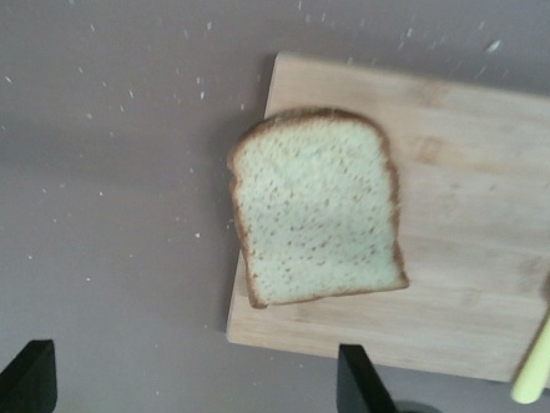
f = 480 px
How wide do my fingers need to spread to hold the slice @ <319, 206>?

Around 10.6 cm.

